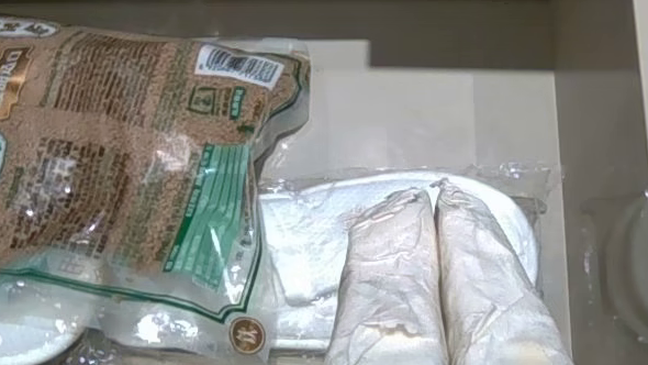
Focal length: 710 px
The distance between the camera and the point at (317, 98) comes out to 50.6 cm.
The real-world distance between the point at (317, 98) and the point at (135, 353) is approximately 21.1 cm.
The z-distance from the camera to the point at (308, 273) is 42.5 cm.
The distance between the camera and the point at (316, 192) comes out to 45.3 cm.
